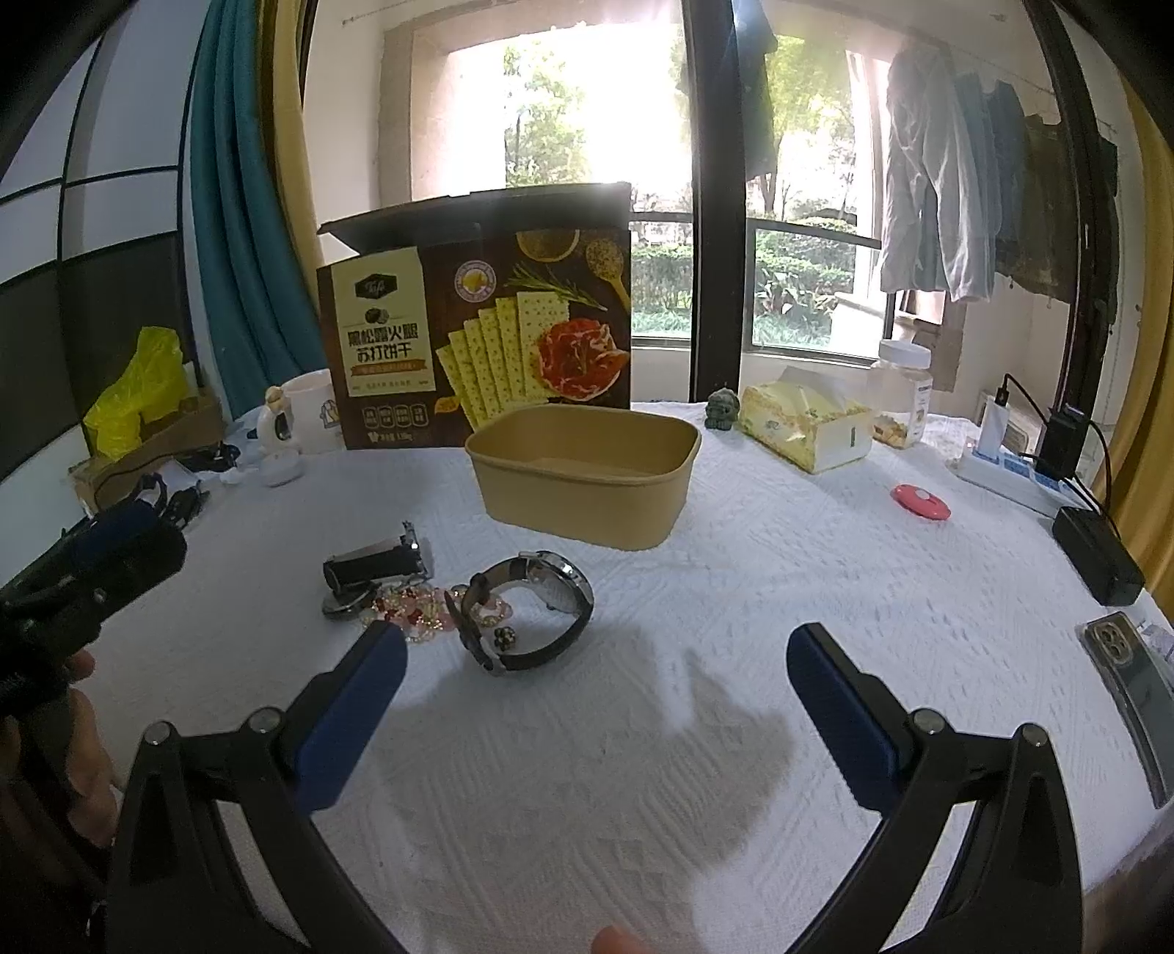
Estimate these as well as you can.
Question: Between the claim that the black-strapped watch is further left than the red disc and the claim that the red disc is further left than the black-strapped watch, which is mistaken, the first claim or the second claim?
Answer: the second claim

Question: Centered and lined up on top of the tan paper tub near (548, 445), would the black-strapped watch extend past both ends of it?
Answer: no

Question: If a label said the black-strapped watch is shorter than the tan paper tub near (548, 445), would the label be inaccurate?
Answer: no

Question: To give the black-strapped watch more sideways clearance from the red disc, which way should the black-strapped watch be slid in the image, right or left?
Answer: left

